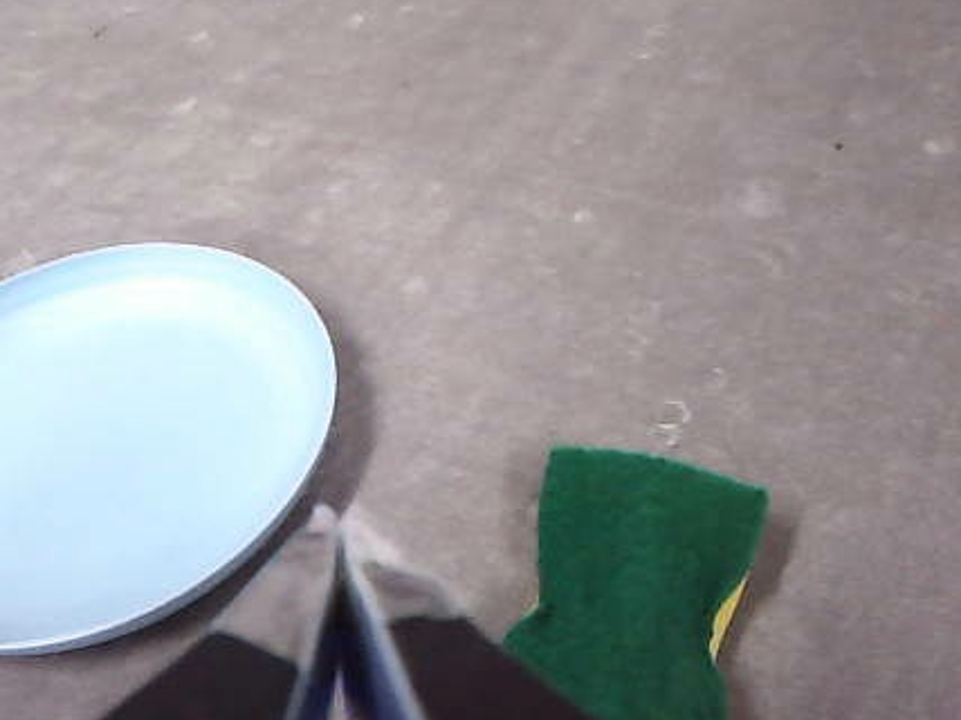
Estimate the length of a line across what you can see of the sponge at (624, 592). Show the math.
Real span ≈ 5.5 cm
Endpoints: (541, 577), (730, 612)
Span in pixels = √((730 − 541)² + (612 − 577)²) = 192 px
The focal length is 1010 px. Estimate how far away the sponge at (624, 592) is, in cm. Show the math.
Depth = focal length × real span / span in pixels = 1010 × 5.5 / 192 = 28.9 cm
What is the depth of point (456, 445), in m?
0.385
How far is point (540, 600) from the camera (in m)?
0.313
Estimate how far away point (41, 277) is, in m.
0.465
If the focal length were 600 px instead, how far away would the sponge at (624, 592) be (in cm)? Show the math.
Depth = focal length × real span / span in pixels = 600 × 5.5 / 192 = 17.2 cm
